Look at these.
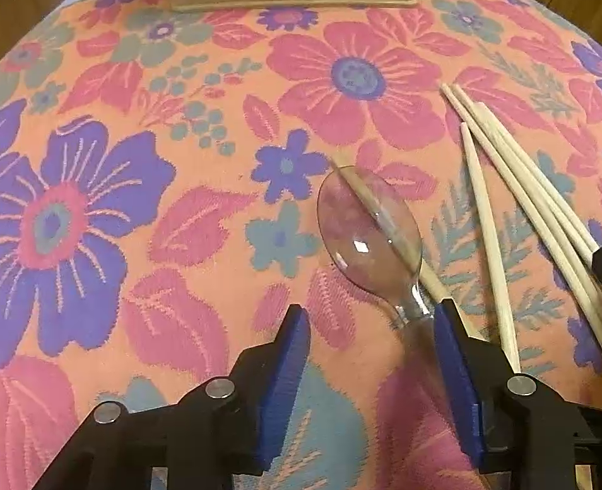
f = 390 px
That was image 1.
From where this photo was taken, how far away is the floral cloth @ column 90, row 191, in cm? around 15.8 cm
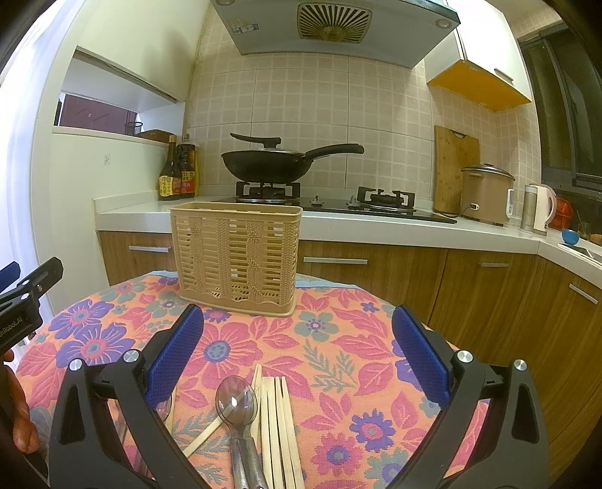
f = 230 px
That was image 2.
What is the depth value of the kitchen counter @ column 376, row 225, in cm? around 48.5 cm
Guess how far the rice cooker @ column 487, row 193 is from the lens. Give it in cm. around 70.5 cm
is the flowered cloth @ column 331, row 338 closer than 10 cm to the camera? no
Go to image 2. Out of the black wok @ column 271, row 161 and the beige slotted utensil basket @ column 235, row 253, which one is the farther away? the black wok
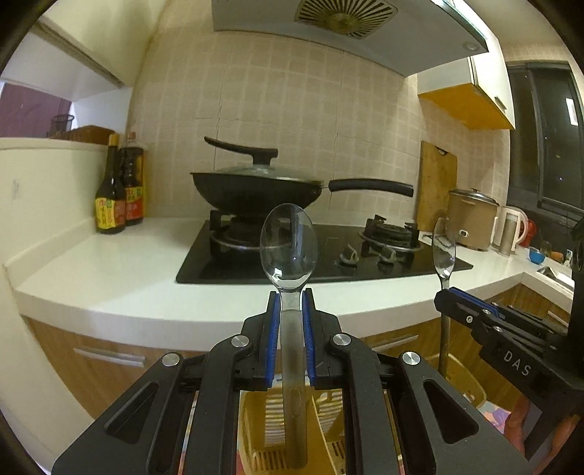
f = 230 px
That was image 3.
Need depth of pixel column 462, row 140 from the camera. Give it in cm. around 97.7 cm
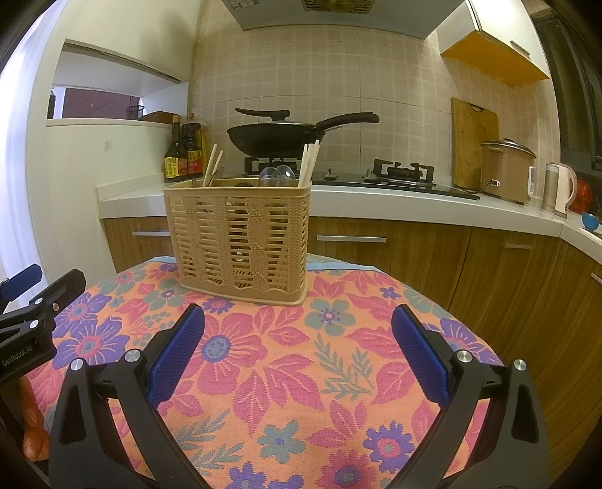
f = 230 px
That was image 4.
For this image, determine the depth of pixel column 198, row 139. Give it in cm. around 87.5 cm
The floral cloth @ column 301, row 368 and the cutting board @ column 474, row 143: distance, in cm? around 123.4 cm
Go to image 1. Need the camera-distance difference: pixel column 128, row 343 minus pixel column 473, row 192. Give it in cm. around -3.6 cm
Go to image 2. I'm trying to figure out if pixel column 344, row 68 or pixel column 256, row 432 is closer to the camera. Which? pixel column 256, row 432
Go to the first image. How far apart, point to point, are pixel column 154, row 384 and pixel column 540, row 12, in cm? around 41.9 cm
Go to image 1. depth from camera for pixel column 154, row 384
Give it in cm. around 12.4 cm
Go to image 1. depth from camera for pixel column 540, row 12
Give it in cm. around 27.4 cm
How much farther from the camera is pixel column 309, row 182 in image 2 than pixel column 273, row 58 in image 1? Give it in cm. 85.3 cm
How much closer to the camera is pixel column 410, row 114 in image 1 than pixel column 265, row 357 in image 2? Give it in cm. 5.1 cm
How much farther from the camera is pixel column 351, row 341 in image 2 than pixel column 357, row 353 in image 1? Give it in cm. 14.0 cm
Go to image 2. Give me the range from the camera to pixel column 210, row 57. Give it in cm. around 87.4 cm
